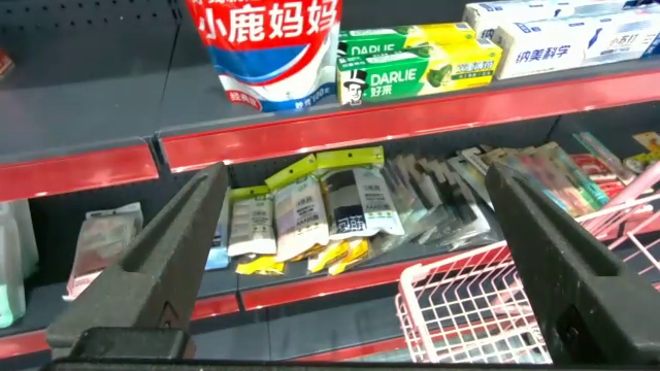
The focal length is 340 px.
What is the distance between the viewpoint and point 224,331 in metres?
0.957

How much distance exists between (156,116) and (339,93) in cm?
20.4

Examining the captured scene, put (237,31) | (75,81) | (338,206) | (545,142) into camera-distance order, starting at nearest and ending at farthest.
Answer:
(237,31) < (75,81) < (338,206) < (545,142)

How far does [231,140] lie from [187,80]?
0.421 feet

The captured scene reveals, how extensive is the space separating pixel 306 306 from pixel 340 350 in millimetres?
151

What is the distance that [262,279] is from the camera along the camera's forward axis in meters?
0.663

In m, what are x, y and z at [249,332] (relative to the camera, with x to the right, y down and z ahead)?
(-0.230, 0.415, 0.955)

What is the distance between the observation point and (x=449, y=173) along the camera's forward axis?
30.22 inches

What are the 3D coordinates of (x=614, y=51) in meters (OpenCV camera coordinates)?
(0.343, -0.163, 0.408)

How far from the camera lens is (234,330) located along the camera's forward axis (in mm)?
959

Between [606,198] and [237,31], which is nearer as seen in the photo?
[237,31]

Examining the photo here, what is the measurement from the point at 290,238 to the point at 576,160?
2.379ft

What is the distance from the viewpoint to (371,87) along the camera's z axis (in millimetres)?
353

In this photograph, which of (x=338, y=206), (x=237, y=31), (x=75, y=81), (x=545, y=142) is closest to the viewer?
(x=237, y=31)

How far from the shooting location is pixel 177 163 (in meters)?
0.359

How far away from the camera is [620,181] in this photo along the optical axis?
80.0cm

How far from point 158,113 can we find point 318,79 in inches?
7.22

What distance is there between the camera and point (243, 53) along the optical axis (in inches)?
12.40

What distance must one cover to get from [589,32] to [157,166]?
50.2cm

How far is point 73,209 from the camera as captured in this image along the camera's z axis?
0.777 meters

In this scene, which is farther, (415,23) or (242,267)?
(242,267)

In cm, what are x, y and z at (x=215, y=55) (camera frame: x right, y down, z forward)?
(-11.3, -12.8, 33.0)

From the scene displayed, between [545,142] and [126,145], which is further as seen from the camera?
[545,142]
